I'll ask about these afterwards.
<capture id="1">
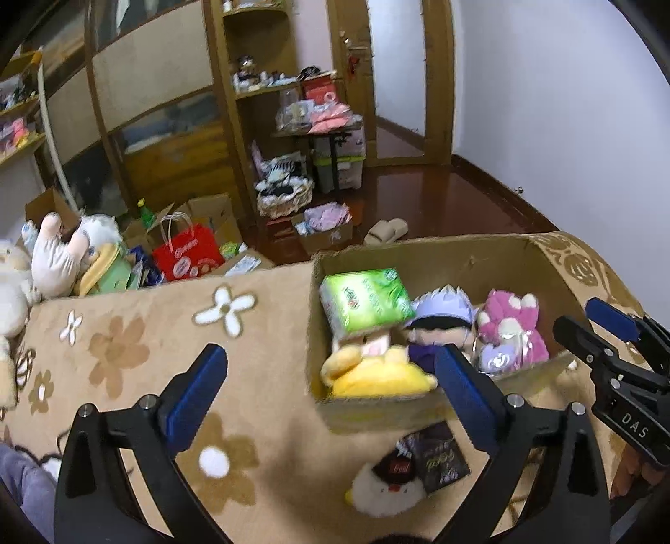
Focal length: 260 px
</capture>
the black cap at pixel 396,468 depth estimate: 15 cm.
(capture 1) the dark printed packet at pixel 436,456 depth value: 16 cm.
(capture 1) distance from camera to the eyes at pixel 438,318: 24 cm.
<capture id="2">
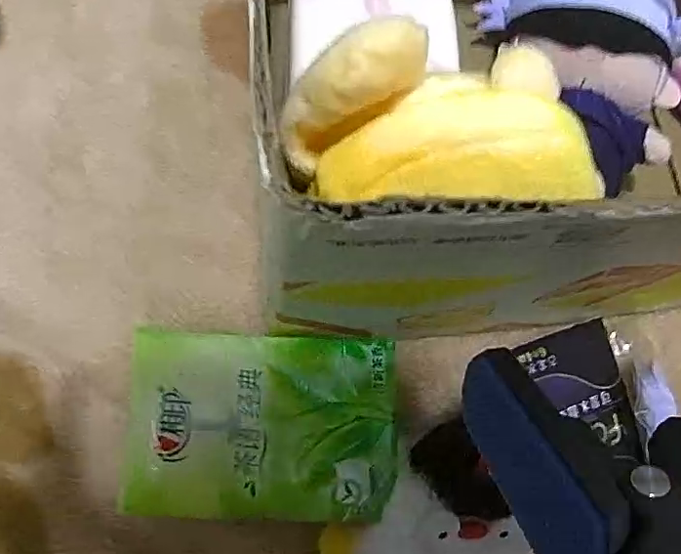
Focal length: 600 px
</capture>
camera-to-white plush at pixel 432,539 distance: 15 cm.
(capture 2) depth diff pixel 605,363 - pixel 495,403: 8 cm.
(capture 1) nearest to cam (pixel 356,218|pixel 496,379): Pixel 496,379.
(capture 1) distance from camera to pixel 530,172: 108 cm.
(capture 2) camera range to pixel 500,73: 12 cm.
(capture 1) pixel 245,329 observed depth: 31 cm.
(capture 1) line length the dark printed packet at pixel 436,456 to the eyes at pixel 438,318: 13 cm.
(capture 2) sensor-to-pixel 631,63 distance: 19 cm.
